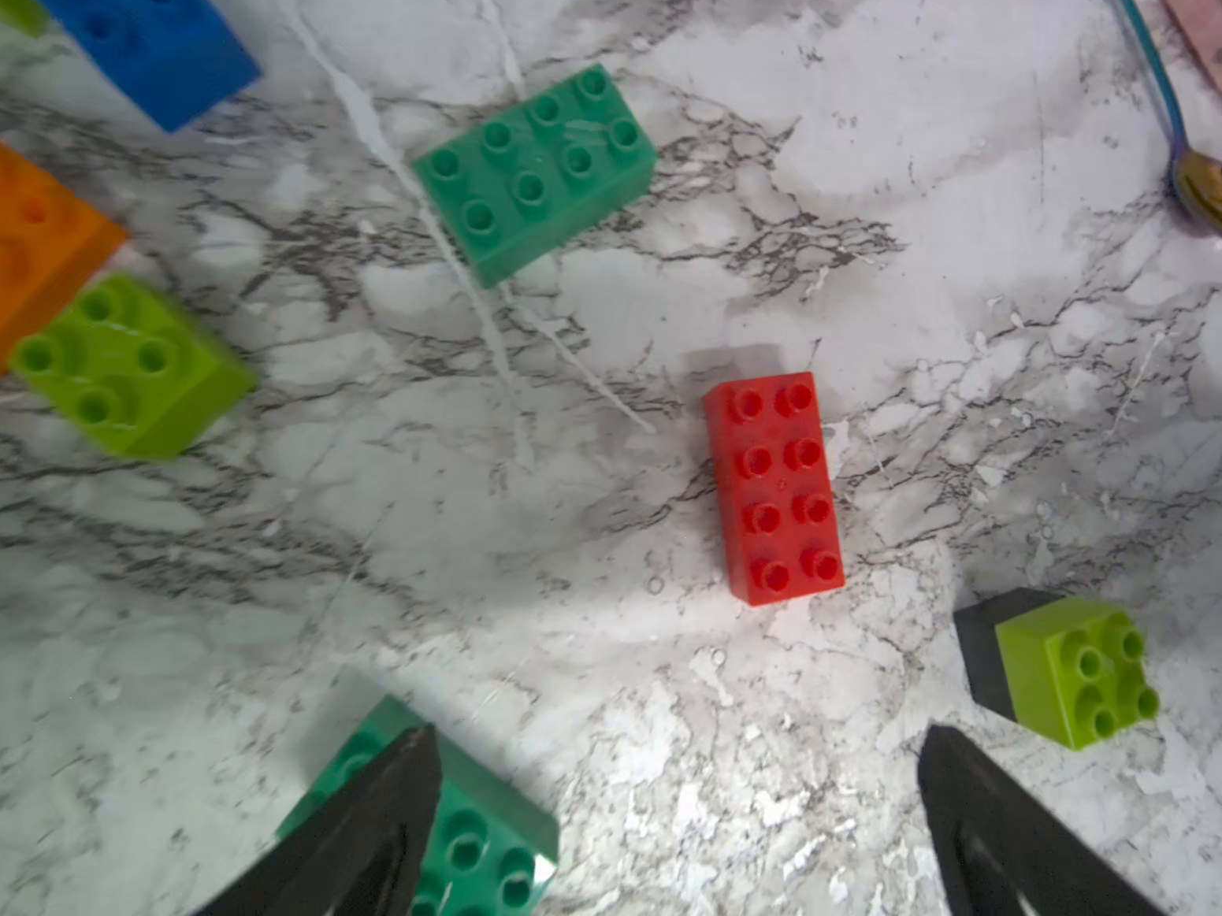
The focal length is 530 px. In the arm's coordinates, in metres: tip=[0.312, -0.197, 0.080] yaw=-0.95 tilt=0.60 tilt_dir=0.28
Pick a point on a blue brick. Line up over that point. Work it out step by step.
Blue brick: at (145, 38)
Spot straight below the gripper: (621, 648)
Offset right in the image: about -0.122 m
Offset up in the image: about 0.150 m
Image right, in the arm's axes = (cos(yaw), sin(yaw)) = (cos(-0.95), sin(-0.95)) = (0.582, -0.813)
Image up, in the arm's axes = (-sin(yaw), cos(yaw)) = (0.813, 0.582)
Move = offset right * image right + offset up * image up = -0.122 * (0.582, -0.813) + 0.150 * (0.813, 0.582) = (0.051, 0.186) m
New position = tip + move = (0.312, -0.197) + (0.051, 0.186) = (0.363, -0.011) m
Length of the move = sqrt(0.051^2 + 0.186^2) = 0.193 m
Lined up before moving (within 0.02 m)? 0.193 >= 0.02, so no
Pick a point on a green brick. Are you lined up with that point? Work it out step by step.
Green brick: at (487, 848)
Spot straight below the gripper: (621, 648)
Offset right in the image: about -0.037 m
Offset up in the image: about -0.039 m
Image right, in the arm's axes = (cos(yaw), sin(yaw)) = (cos(-0.95), sin(-0.95)) = (0.582, -0.813)
Image up, in the arm's axes = (-sin(yaw), cos(yaw)) = (0.813, 0.582)
Move = offset right * image right + offset up * image up = -0.037 * (0.582, -0.813) + (-0.039) * (0.813, 0.582) = (-0.053, 0.007) m
New position = tip + move = (0.312, -0.197) + (-0.053, 0.007) = (0.259, -0.190) m
Length of the move = sqrt((-0.053)^2 + 0.007^2) = 0.053 m
Lined up (within 0.02 m)? 0.053 >= 0.02, so no
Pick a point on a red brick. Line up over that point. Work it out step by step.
Red brick: at (773, 486)
Spot straight below the gripper: (621, 648)
Offset right in the image: about 0.042 m
Offset up in the image: about 0.046 m
Image right, in the arm's axes = (cos(yaw), sin(yaw)) = (cos(-0.95), sin(-0.95)) = (0.582, -0.813)
Image up, in the arm's axes = (-sin(yaw), cos(yaw)) = (0.813, 0.582)
Move = offset right * image right + offset up * image up = 0.042 * (0.582, -0.813) + 0.046 * (0.813, 0.582) = (0.062, -0.007) m
New position = tip + move = (0.312, -0.197) + (0.062, -0.007) = (0.374, -0.204) m
Length of the move = sqrt(0.062^2 + (-0.007)^2) = 0.062 m
Lined up before moving (within 0.02 m)? 0.062 >= 0.02, so no
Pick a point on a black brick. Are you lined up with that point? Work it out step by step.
Black brick: at (976, 649)
Spot straight below the gripper: (621, 648)
Offset right in the image: about 0.119 m
Offset up in the image: about -0.004 m
Image right, in the arm's axes = (cos(yaw), sin(yaw)) = (cos(-0.95), sin(-0.95)) = (0.582, -0.813)
Image up, in the arm's axes = (-sin(yaw), cos(yaw)) = (0.813, 0.582)
Move = offset right * image right + offset up * image up = 0.119 * (0.582, -0.813) + (-0.004) * (0.813, 0.582) = (0.066, -0.099) m
New position = tip + move = (0.312, -0.197) + (0.066, -0.099) = (0.378, -0.296) m
Length of the move = sqrt(0.066^2 + (-0.099)^2) = 0.119 m
Lined up (within 0.02 m)? 0.119 >= 0.02, so no
